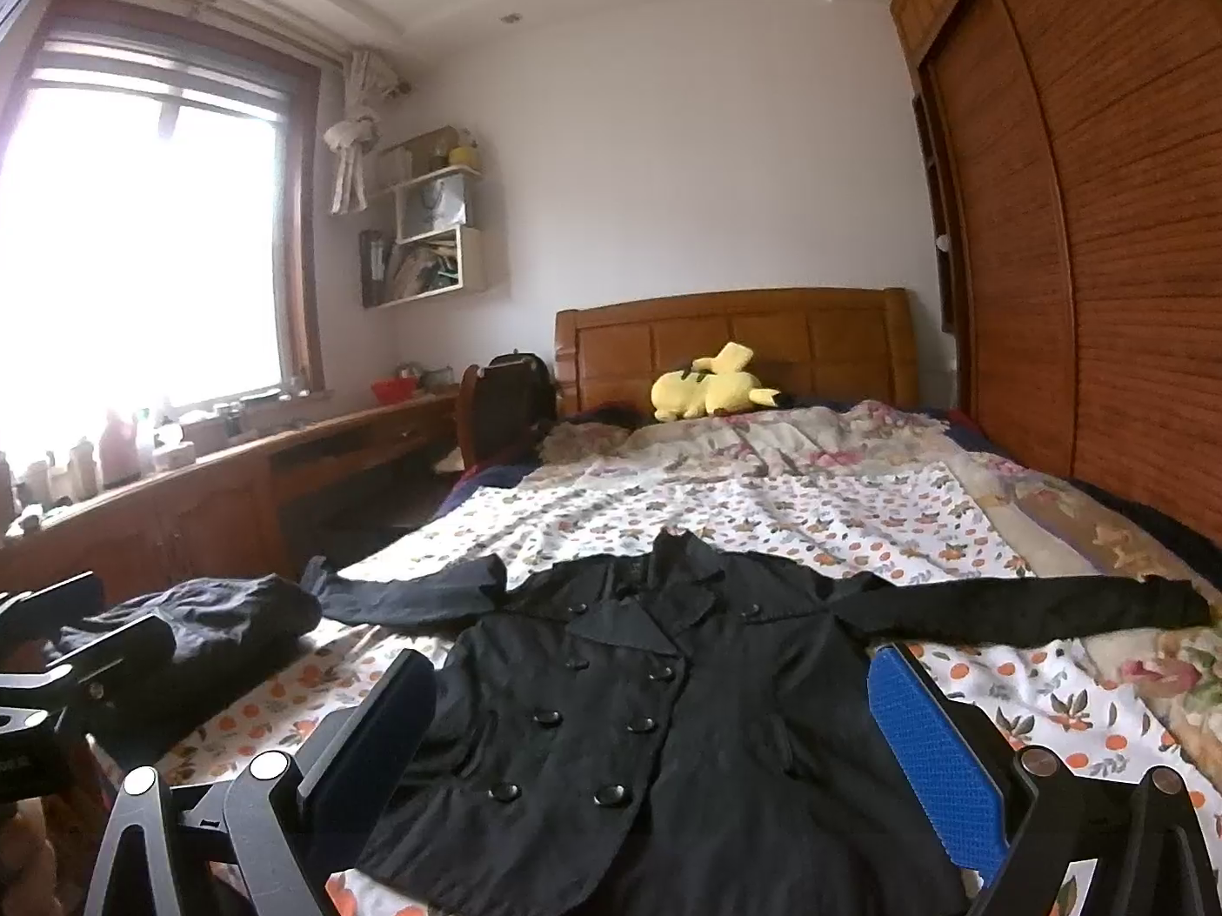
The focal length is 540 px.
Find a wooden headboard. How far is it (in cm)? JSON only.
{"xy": [819, 341], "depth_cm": 200.1}
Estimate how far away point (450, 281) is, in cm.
211.0
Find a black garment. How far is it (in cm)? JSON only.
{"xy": [655, 765], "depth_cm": 39.3}
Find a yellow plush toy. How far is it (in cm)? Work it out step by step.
Position in the image: (718, 384)
Edges: (651, 393), (751, 374)
Span in the image = √((751 - 651)² + (393 - 374)²) = 102 px
Physical span ≈ 38.0 cm
Distance from the camera = focal length · physical span / span in the image = 540 · 38.0 / 102 = 201.2 cm
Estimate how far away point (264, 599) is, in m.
0.55
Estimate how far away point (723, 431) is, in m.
1.77
